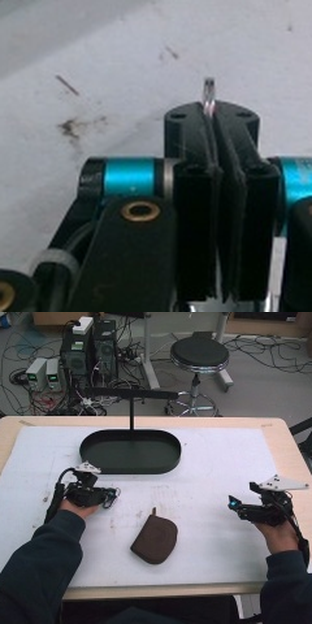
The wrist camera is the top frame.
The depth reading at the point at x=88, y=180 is eight centimetres.
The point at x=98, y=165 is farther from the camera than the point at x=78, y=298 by three centimetres.
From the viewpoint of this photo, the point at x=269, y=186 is eight centimetres away.
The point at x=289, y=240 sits eight centimetres from the camera.
